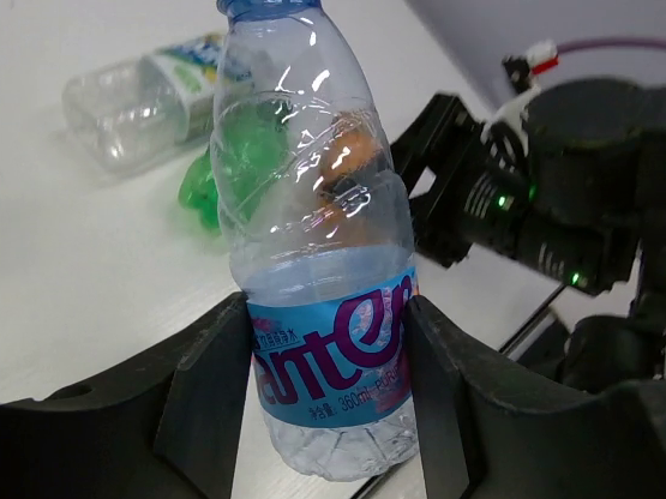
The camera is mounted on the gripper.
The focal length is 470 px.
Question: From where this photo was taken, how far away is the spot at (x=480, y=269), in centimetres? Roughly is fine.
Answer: 51 cm

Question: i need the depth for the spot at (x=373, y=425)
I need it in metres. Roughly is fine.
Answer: 0.14 m

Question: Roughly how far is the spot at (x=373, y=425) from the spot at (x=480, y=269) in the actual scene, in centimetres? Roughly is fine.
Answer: 40 cm

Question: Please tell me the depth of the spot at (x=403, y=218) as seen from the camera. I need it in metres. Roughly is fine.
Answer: 0.14 m

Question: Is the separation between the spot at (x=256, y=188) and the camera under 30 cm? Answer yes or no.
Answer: yes

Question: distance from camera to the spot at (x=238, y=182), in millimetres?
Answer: 132 mm

